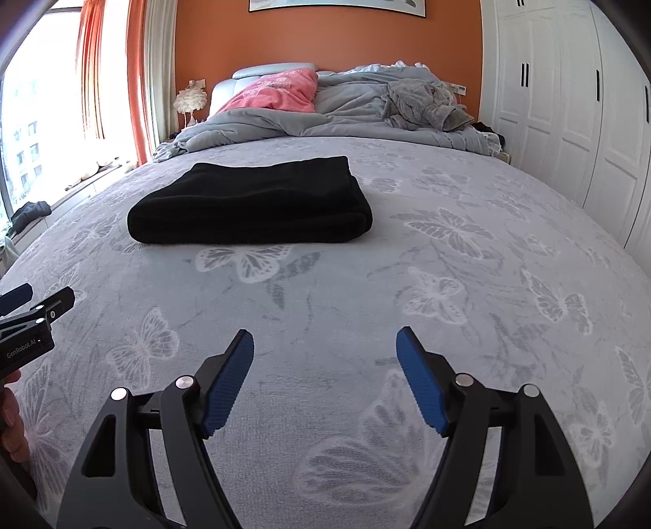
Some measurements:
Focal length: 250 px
Work out how far the spot at (487, 127) is from the spot at (220, 456). (Unit: cm)

244

What's the camera depth reading for the spot at (496, 222) (cm)?

33

What distance is the spot at (487, 127) from the camera at (cm)?

158

Measure the straight-line distance from the spot at (436, 332) to the spot at (494, 95). (Unit: cm)

250

how far the spot at (496, 222) from the spot at (217, 106)
(Unit: cm)

184

